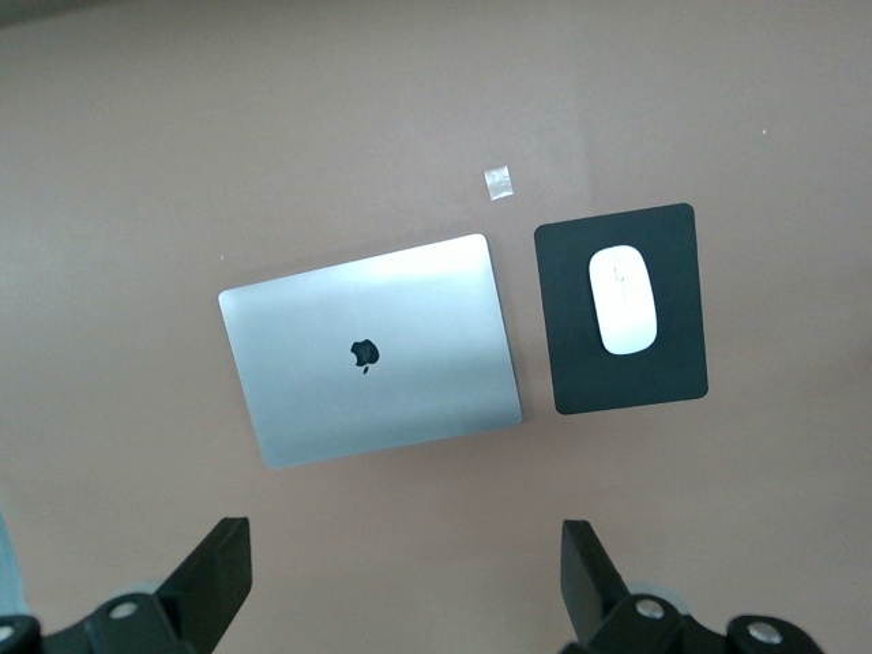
Q: in the gripper's own frame, how should the end effector translate to align with the apple logo near (364, 354)? (Unit: mm)
Answer:
Left 73 mm / up 2 mm
In the direction the gripper is pointing, how far off is the apple logo near (364, 354)? (Unit: mm)
Answer:
Roughly 413 mm
